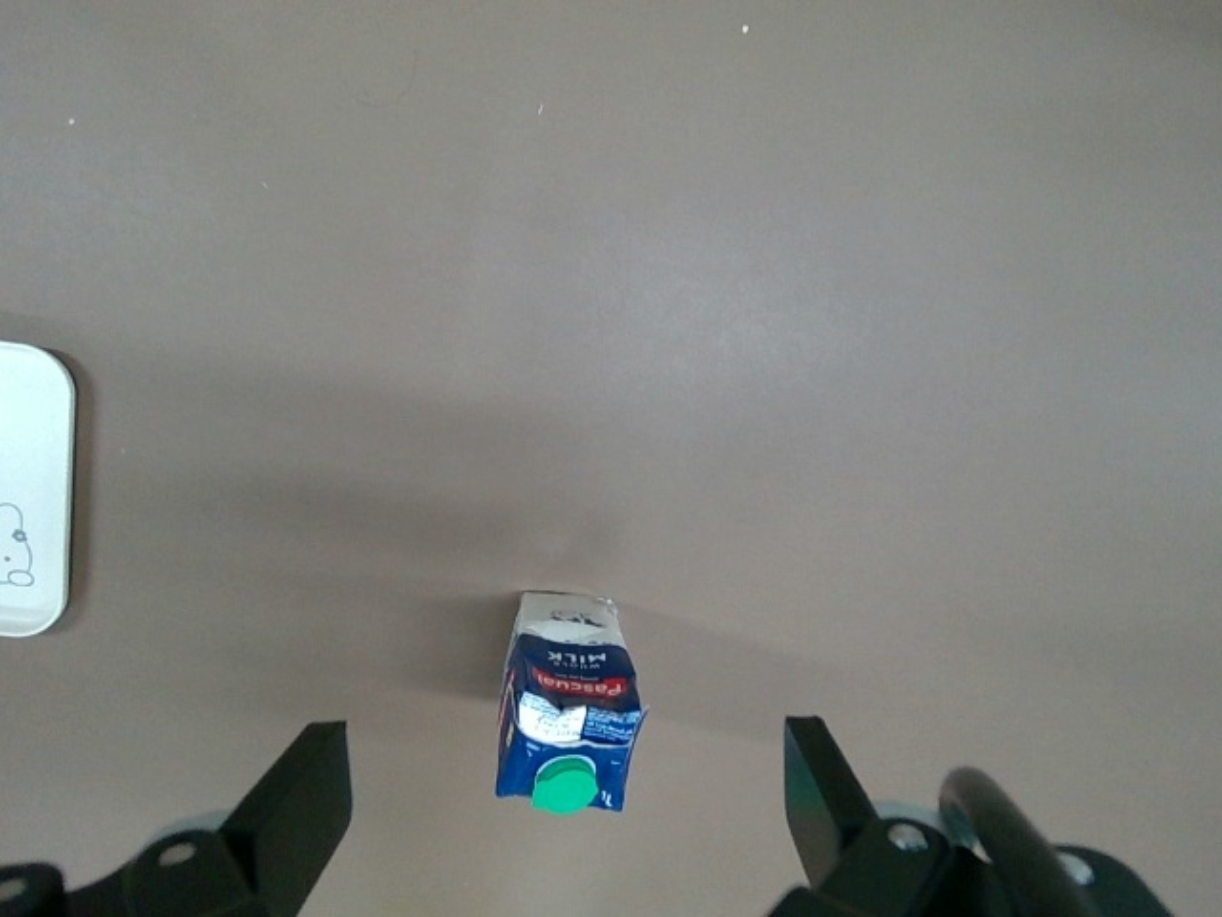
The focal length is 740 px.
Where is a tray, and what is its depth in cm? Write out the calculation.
Pixel: (29, 488)
Edge pixels: (38, 348), (38, 633)
Size in the image = 633 - 348 = 285 px
Actual size ≈ 21.6 cm
Distance = focal length × actual size / size in the image = 740 × 21.6 / 285 = 56.1 cm
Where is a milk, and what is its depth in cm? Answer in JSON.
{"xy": [568, 717], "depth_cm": 38.3}
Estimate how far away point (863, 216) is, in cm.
55.0
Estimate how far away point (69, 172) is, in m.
0.519
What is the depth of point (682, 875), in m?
0.626
